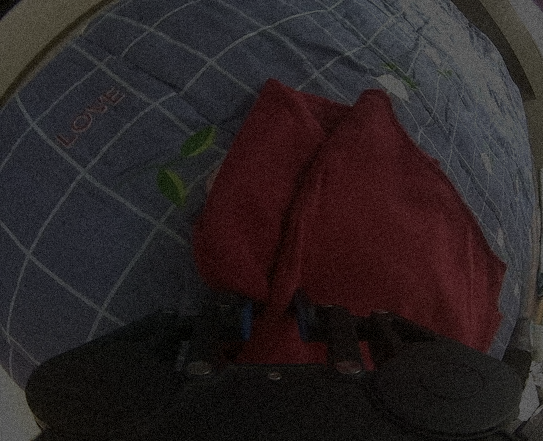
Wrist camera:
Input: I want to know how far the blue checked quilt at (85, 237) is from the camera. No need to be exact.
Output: Around 129 mm.
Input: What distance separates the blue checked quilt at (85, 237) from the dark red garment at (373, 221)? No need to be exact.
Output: Around 206 mm.
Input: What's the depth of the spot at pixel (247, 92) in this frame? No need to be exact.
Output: Around 174 mm.
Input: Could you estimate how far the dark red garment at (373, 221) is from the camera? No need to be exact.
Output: Around 186 mm.
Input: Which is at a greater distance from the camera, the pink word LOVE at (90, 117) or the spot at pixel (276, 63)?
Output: The spot at pixel (276, 63).
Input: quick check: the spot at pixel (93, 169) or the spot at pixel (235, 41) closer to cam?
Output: The spot at pixel (93, 169).
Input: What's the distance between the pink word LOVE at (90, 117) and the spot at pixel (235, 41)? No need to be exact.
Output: Around 130 mm.
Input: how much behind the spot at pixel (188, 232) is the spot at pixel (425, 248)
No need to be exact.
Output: Around 51 mm.
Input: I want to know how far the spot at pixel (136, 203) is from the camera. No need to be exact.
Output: Around 146 mm.
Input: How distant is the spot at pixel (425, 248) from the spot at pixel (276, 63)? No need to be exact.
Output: Around 214 mm.
